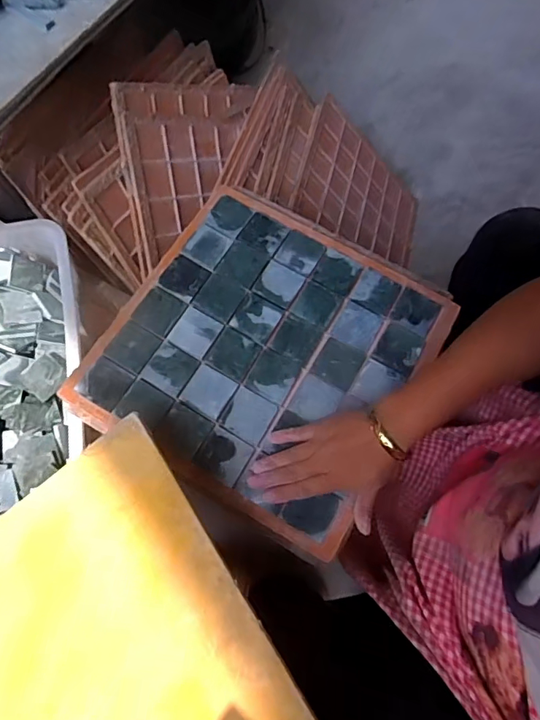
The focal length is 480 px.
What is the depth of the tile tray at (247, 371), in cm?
55.8
